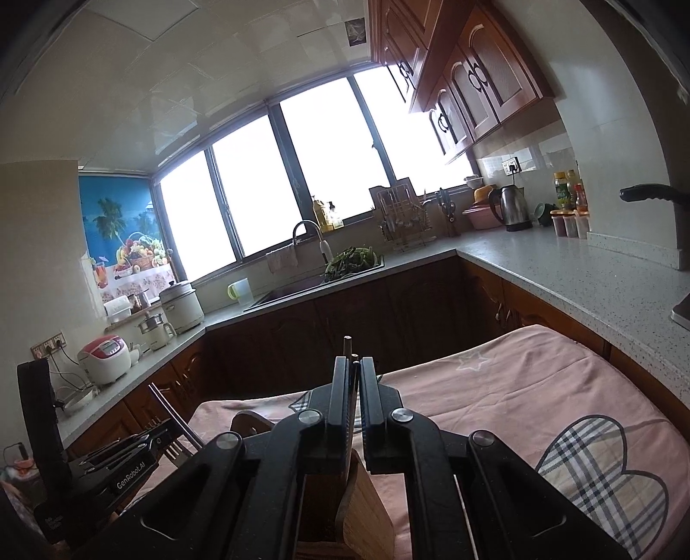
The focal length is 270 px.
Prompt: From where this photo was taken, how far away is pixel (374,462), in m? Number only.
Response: 0.07

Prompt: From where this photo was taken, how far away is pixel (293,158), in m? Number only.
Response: 1.78

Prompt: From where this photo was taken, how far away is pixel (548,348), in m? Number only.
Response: 0.34

